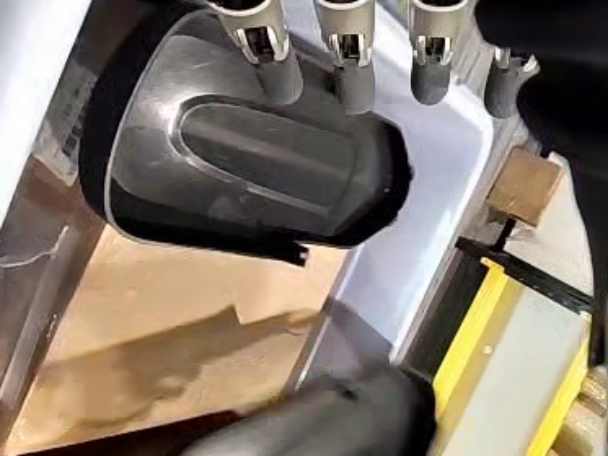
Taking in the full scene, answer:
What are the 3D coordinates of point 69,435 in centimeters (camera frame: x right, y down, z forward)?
(-15.0, 13.5, 36.6)

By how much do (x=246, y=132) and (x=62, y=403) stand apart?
20.5 centimetres

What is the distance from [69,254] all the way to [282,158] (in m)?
0.14

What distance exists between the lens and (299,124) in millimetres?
361

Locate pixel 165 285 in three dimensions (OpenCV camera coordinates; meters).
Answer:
(-0.090, 0.038, 0.358)

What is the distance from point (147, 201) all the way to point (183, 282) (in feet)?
0.24

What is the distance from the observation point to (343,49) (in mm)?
160

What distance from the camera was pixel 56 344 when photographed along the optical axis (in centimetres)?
33.3

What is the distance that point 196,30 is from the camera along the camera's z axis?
0.940ft

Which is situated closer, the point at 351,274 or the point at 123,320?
the point at 123,320

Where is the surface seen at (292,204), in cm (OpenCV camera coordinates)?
(-0.8, -1.8, 39.1)

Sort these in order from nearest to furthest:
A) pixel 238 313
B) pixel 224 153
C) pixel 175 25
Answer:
pixel 175 25
pixel 224 153
pixel 238 313

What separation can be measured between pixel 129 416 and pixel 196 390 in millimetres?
51

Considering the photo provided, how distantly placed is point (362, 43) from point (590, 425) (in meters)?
1.36

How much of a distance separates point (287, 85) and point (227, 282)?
0.802ft

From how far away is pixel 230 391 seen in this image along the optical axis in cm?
45.2

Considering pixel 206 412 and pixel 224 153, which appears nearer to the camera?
pixel 224 153

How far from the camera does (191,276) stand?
0.37m

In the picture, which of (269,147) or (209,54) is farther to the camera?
(269,147)

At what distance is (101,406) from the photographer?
14.62 inches

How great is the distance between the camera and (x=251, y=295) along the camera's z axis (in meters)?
0.42

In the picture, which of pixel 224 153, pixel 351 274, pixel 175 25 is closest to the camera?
pixel 175 25

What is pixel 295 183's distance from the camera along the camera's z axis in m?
0.38
